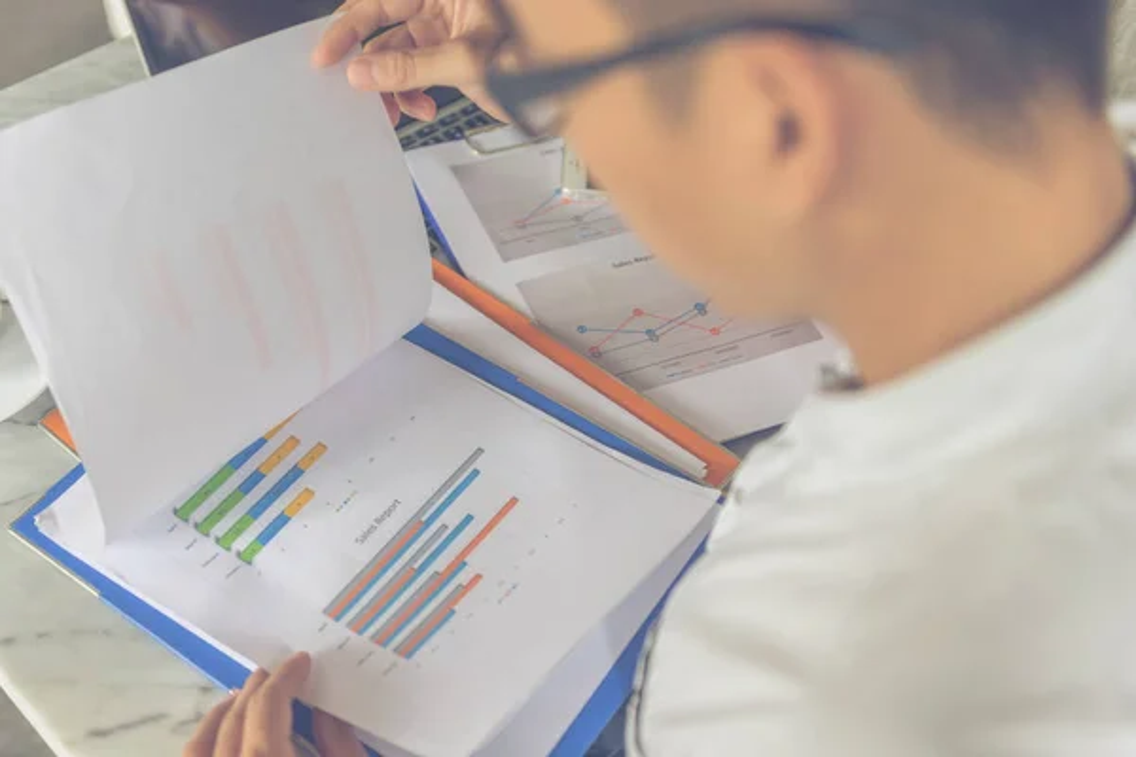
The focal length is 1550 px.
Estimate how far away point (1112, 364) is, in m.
0.525
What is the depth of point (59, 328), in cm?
62.5
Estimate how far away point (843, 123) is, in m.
0.499
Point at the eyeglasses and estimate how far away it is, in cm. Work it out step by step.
Pixel: (555, 82)
Opposite edges: (491, 93), (892, 21)
Size in the image = √((892 − 491)² + (93 − 21)²) = 407 px
Real size ≈ 14.1 cm
Distance = focal length × real size ÷ size in the image = 1550 × 14.1 ÷ 407 = 53.7 cm
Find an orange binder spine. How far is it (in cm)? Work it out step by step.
Pixel: (593, 377)
Opposite edges: (434, 267), (733, 472)
Size in the image = √((733 − 434)² + (472 − 267)²) = 363 px
Real size ≈ 17.7 cm
Distance = focal length × real size ÷ size in the image = 1550 × 17.7 ÷ 363 = 75.6 cm
